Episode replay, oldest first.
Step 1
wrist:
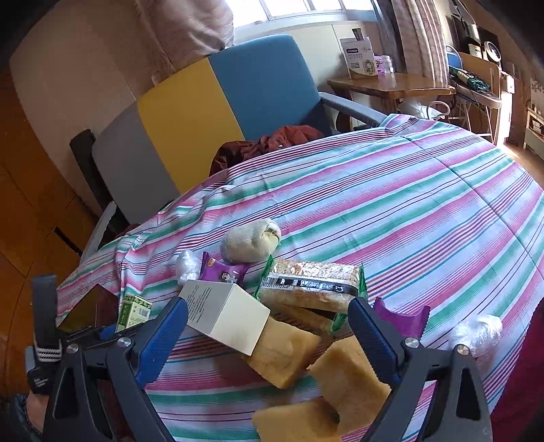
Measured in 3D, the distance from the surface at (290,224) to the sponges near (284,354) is 0.188 m.
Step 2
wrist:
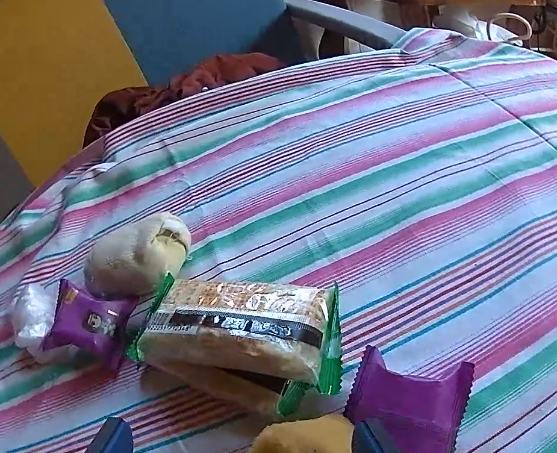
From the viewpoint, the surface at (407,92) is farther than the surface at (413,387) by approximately 0.230 m.
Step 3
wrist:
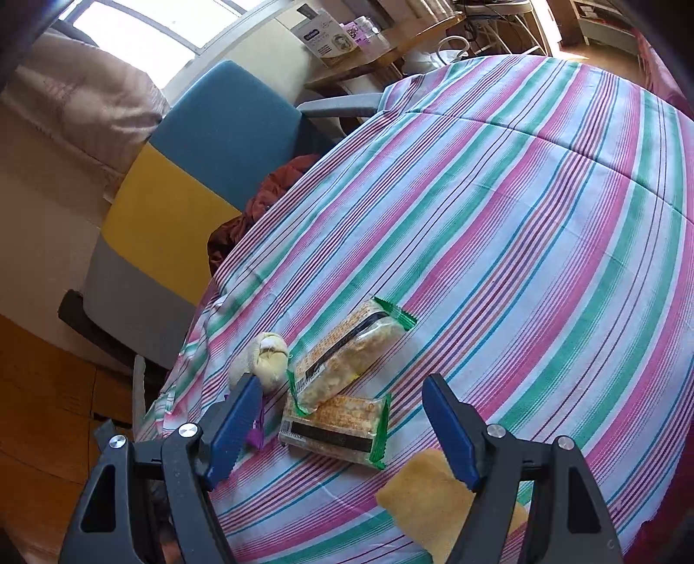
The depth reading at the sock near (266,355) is 0.243 m.
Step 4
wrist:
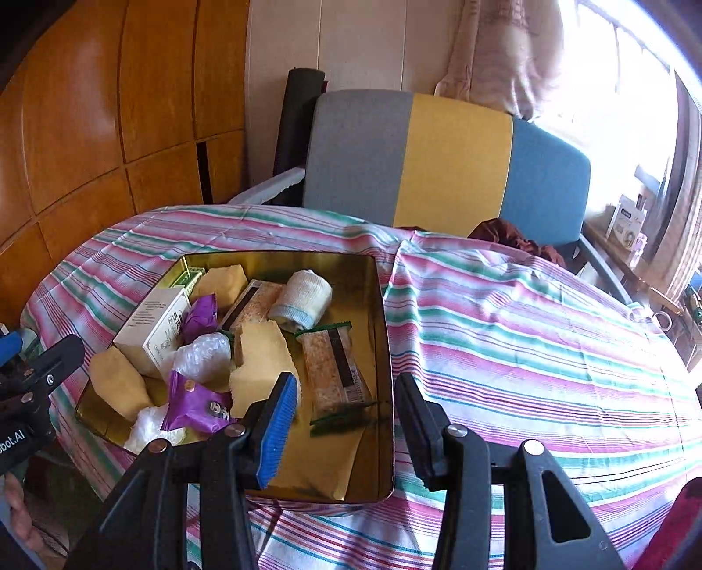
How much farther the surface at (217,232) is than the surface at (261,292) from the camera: 0.168 m.
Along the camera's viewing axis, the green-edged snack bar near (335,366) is 0.234 m out.
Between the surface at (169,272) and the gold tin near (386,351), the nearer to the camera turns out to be the gold tin near (386,351).
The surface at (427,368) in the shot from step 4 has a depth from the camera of 0.267 m.
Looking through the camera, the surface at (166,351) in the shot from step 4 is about 0.234 m away.
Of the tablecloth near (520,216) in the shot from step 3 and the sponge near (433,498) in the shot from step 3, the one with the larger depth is the tablecloth.
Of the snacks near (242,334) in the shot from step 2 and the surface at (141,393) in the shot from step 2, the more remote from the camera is the surface at (141,393) in the shot from step 2.
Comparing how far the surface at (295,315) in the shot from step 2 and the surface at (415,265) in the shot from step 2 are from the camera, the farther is the surface at (415,265) in the shot from step 2.
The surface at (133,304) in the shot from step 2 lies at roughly 0.241 m from the camera.
